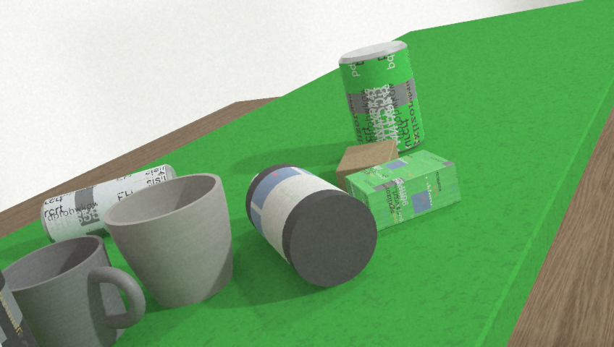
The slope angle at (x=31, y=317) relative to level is 86°.
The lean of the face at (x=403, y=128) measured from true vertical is 0°.
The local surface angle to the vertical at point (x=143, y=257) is 8°.
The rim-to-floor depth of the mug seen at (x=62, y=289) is 0.059 m.
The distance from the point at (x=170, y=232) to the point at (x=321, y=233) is 0.099 m.
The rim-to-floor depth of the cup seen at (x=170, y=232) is 0.069 m.
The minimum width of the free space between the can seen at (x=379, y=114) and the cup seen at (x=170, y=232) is 0.208 m.
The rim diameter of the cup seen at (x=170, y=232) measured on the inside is 0.079 m.
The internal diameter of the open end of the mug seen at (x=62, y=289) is 0.066 m.
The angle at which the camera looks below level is 18°.
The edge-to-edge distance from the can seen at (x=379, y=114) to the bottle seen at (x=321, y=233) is 0.131 m.
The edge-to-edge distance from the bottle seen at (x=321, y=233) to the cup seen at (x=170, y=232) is 0.018 m.
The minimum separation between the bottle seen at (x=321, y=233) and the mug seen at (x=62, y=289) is 0.091 m.
